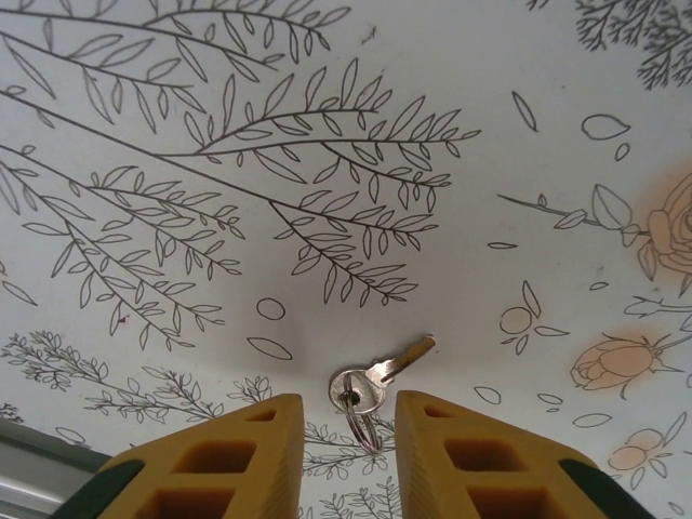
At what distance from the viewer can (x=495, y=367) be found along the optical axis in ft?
0.340

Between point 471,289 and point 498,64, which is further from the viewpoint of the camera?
point 471,289

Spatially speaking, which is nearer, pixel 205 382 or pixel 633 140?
pixel 633 140

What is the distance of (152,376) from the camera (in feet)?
0.341

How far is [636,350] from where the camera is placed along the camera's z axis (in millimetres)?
102

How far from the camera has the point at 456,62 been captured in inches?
2.81

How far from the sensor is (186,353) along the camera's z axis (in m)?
0.100

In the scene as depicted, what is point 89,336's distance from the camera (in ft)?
0.321

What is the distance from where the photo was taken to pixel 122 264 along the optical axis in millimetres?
89

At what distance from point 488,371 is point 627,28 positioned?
0.246 ft

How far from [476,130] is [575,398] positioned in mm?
76

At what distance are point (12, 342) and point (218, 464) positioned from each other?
6.2 centimetres

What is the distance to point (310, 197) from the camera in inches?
3.24

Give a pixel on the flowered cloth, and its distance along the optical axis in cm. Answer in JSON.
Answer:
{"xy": [163, 119], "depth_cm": 7.5}

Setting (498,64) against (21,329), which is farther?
(21,329)

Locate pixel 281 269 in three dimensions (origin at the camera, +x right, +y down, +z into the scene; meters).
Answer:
(-0.014, 0.002, 0.090)

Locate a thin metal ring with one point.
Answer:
[368, 424]

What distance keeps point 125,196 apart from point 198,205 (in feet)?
0.045

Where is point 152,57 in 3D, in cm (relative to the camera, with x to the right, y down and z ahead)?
(-3.2, -3.3, 7.0)
